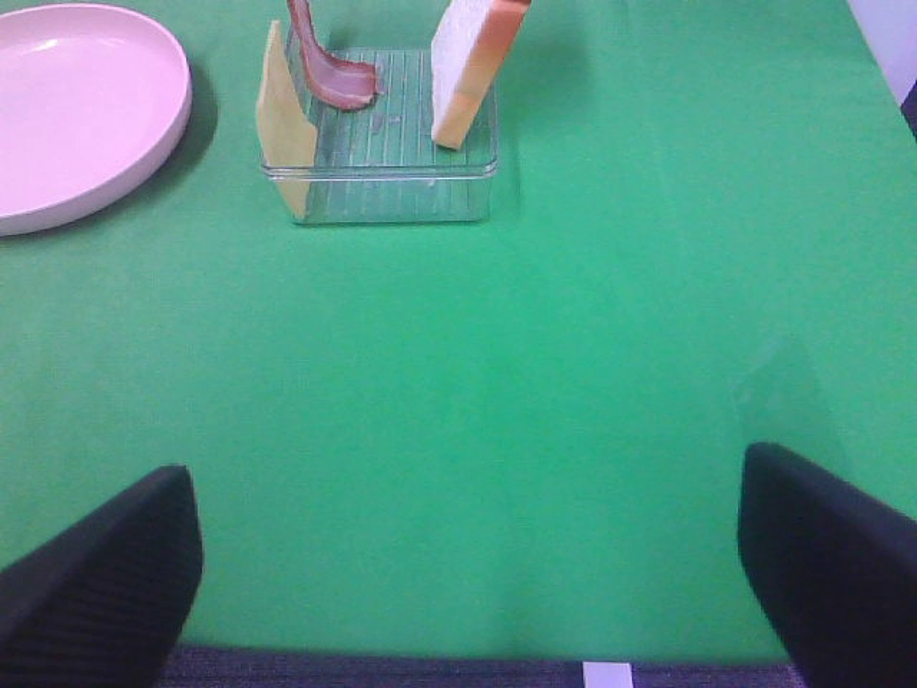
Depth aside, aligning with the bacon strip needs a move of 3 inches left and 2 inches up.
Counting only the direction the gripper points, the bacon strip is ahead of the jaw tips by 17 inches.
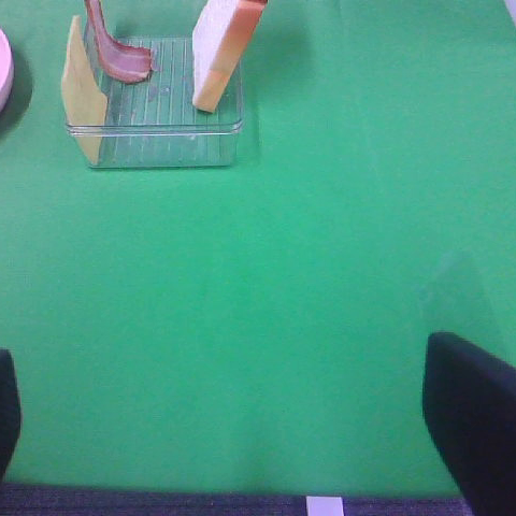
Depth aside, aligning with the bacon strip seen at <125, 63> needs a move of 3 inches left and 2 inches up.
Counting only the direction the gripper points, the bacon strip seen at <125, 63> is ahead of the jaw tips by 17 inches.
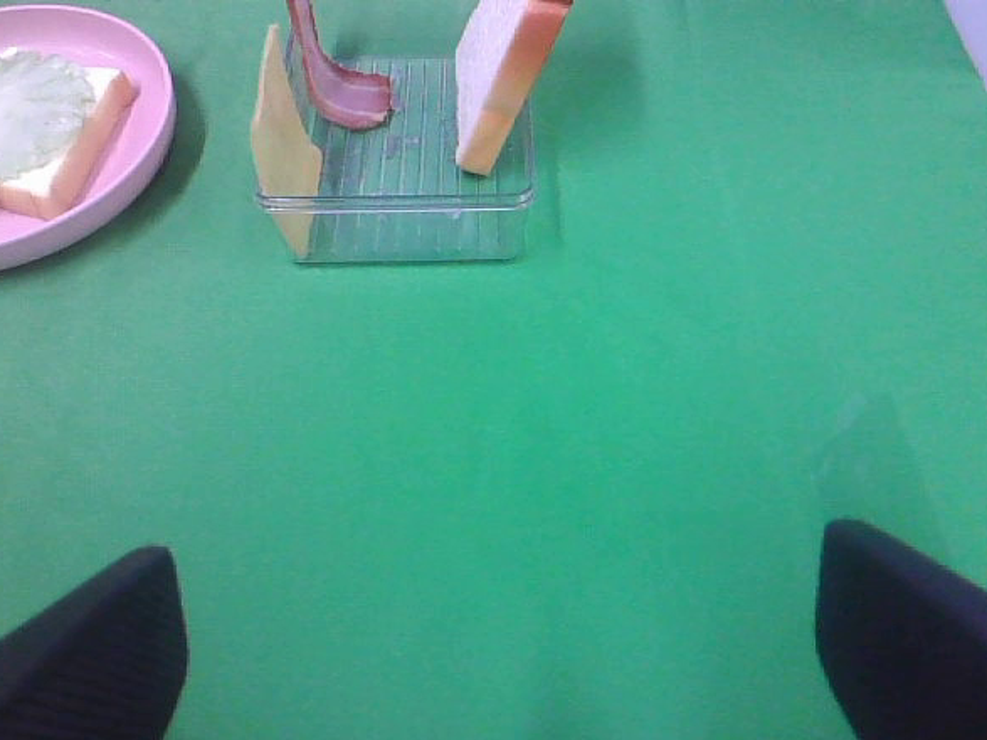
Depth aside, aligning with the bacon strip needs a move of 3 inches left and 2 inches up.
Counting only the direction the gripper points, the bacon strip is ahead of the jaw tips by 17 inches.
